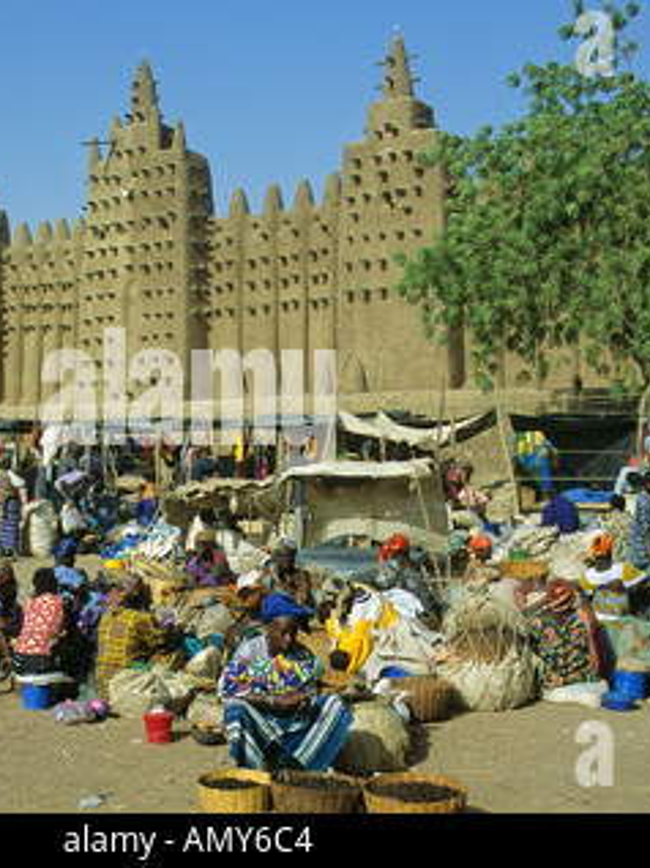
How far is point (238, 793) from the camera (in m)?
5.609
